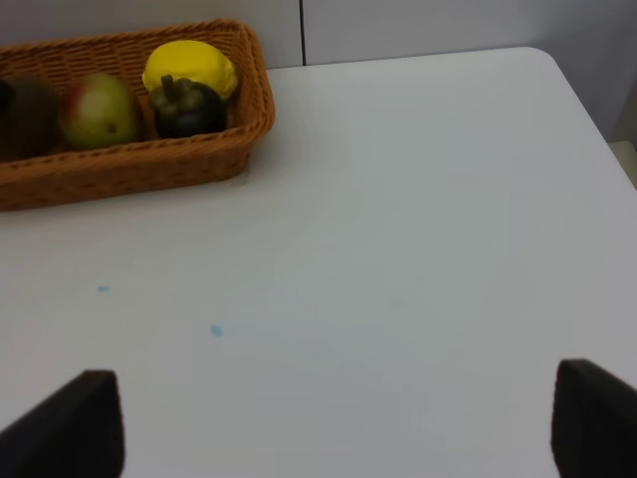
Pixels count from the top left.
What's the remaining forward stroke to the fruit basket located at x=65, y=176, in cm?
38.4 cm

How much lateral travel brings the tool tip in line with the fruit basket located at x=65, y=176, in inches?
8.4 in to the left

